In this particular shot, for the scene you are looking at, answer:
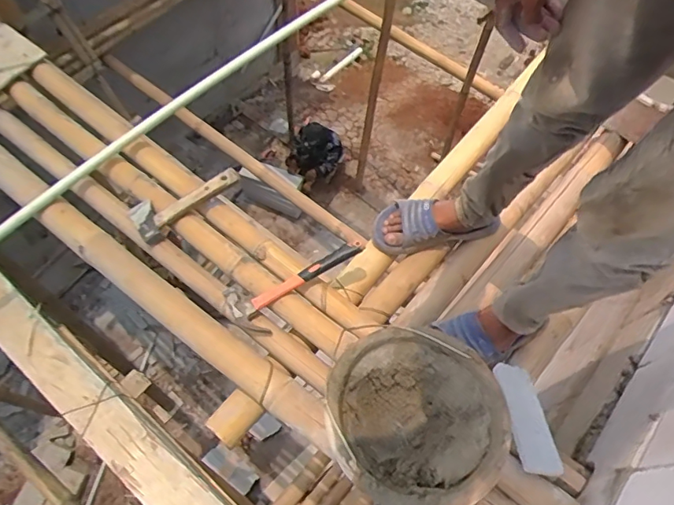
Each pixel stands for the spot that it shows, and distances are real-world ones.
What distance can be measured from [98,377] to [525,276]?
0.923 m

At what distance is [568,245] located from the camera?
0.725m

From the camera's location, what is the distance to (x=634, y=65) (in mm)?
604

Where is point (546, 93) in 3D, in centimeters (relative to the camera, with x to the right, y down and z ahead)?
(28.4, -21.7, 68.9)

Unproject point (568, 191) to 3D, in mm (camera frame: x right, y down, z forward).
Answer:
(554, -146, 1214)

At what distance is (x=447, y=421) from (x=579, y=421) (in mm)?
590

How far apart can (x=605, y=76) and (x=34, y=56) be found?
3.795 feet

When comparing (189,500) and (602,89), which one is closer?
(602,89)

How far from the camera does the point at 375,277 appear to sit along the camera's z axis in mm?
1100

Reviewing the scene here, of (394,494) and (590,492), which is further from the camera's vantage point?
(590,492)

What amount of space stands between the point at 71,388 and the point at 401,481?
0.708 meters

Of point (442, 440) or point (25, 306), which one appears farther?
point (25, 306)

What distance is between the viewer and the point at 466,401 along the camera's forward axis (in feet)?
2.404

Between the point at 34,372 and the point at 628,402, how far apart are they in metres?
1.216

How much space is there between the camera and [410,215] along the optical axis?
108.3 cm

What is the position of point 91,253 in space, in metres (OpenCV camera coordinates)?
(-0.477, 0.002, 0.984)

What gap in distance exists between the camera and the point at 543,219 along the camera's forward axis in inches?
46.04

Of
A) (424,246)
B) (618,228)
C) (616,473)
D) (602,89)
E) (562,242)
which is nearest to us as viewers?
(618,228)

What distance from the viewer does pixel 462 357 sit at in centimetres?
76.2

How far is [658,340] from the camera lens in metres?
1.099

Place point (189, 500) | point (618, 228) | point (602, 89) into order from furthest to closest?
point (189, 500) → point (602, 89) → point (618, 228)

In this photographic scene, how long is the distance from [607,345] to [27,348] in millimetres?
1461

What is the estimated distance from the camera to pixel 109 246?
3.283ft
